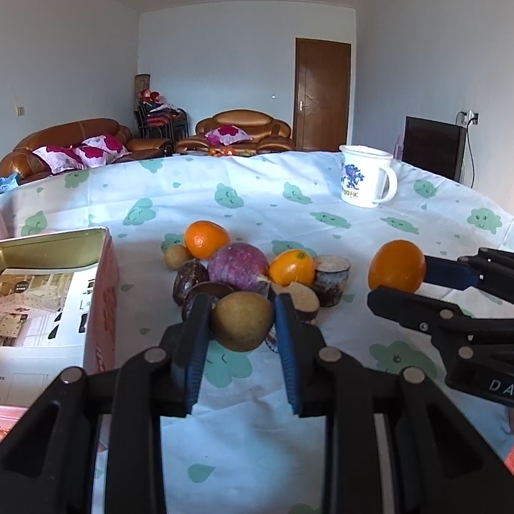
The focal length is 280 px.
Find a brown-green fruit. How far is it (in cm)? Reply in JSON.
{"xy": [241, 319], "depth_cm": 10.5}
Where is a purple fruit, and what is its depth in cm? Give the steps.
Pixel: (239, 266)
Endpoints: (210, 259), (267, 272)
Size in pixels = sqrt((267 - 210)^2 + (272 - 259)^2) = 58 px
Physical size: about 4.6 cm
Distance from the camera = focal length * physical size / size in pixels = 280 * 4.6 / 58 = 22.2 cm
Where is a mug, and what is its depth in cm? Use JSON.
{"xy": [366, 168], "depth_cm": 42.6}
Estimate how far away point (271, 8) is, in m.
3.37
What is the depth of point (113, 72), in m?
3.33
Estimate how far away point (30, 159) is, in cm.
185.6
